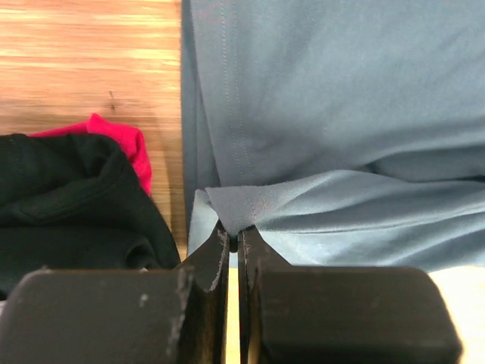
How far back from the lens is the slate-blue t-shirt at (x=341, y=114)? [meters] 0.188 meters.
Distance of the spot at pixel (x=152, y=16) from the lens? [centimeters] 15.7 centimeters.
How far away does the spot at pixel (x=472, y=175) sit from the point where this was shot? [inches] 8.2 inches.
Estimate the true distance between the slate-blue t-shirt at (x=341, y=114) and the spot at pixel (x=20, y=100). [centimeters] 19.7 centimeters.
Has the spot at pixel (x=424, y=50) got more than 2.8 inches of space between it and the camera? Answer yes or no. Yes.
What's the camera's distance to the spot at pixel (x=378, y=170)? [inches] 8.1 inches.
